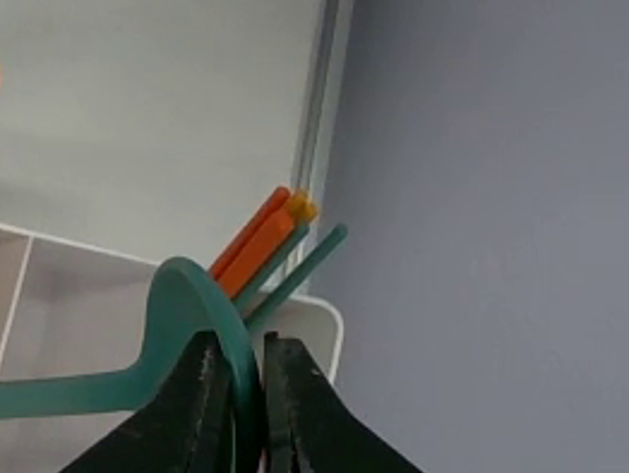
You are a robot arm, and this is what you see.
Question: depth check: the spot at column 481, row 8 vs the spot at column 282, row 238, which is farther
a. the spot at column 481, row 8 b. the spot at column 282, row 238
Answer: a.

Question: How far is the spot at column 27, row 186 to the spot at column 282, row 238?
a. 0.31 metres b. 0.15 metres
Answer: b.

Question: Need depth of the spot at column 320, row 133 from the camera.
a. 0.98 metres b. 0.51 metres
Answer: b.

Question: Depth to the spot at column 58, row 116, please.
a. 0.40 metres b. 0.62 metres
Answer: a.

Question: does the spot at column 560, row 337 exceed 0.6 metres in distance from the camera
a. No b. Yes
Answer: a.

Question: Looking at this photo, what's the depth of the spot at column 123, row 315?
a. 0.15 metres b. 0.34 metres c. 0.23 metres
Answer: b.

Question: Estimate depth: the spot at column 27, row 186.
a. 0.76 metres b. 0.39 metres c. 0.54 metres
Answer: b.

